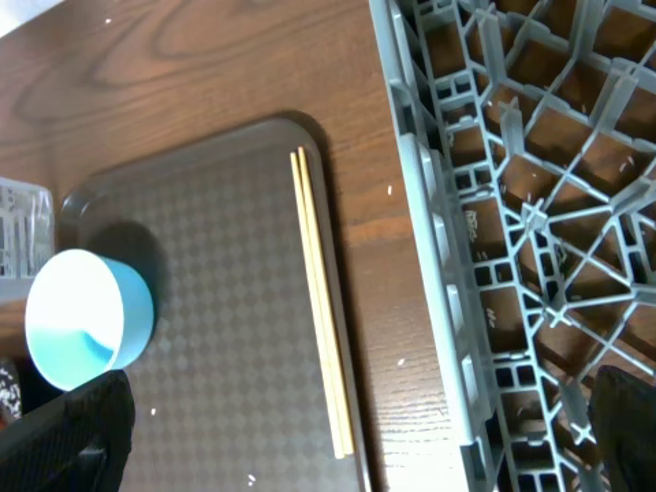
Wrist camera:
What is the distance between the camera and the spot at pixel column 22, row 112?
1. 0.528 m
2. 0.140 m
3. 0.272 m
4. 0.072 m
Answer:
1.
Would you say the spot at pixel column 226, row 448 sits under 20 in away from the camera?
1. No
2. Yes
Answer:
2.
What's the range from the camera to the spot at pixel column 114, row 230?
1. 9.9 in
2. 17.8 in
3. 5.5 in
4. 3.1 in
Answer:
2.
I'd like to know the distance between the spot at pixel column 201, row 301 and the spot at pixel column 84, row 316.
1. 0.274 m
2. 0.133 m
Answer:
2.
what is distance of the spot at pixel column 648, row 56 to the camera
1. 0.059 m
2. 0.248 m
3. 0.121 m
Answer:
2.
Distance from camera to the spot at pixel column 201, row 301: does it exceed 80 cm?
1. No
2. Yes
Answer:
1.
